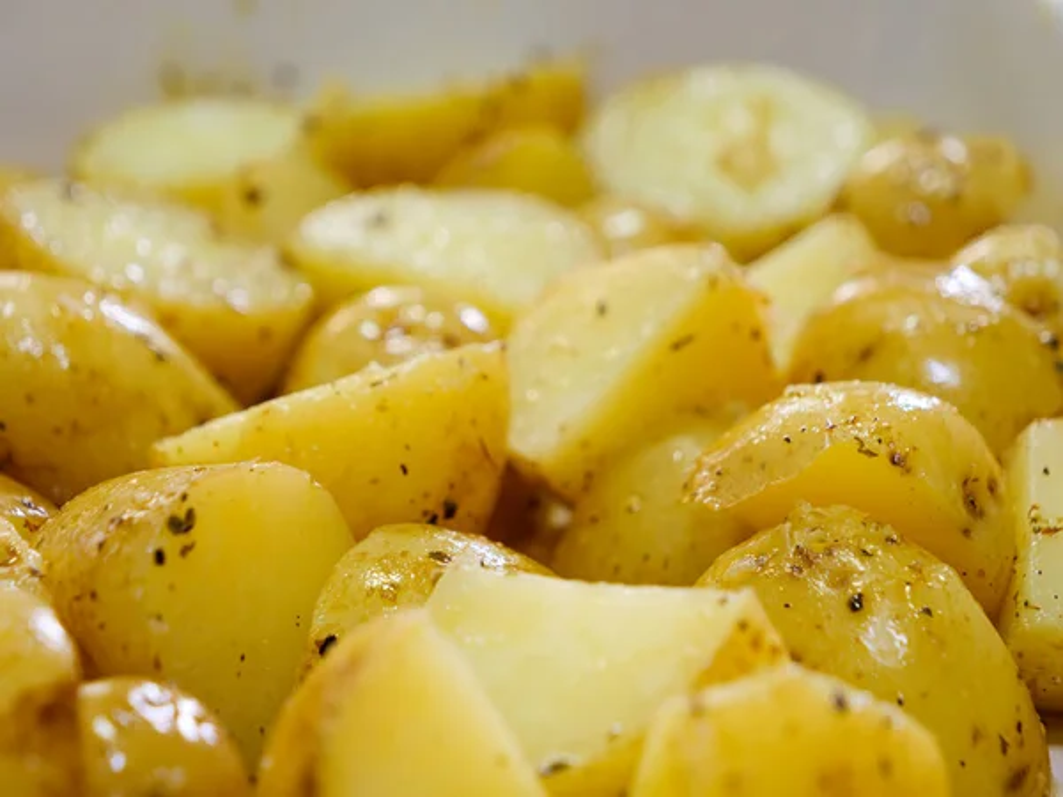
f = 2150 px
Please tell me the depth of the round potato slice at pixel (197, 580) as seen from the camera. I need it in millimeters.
246
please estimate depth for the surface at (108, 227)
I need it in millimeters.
336
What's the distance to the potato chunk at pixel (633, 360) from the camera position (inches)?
11.3
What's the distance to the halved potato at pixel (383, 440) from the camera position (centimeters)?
27.2
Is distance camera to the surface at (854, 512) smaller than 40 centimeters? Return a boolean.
true
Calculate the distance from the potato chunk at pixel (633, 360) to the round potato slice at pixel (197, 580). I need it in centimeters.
7.1
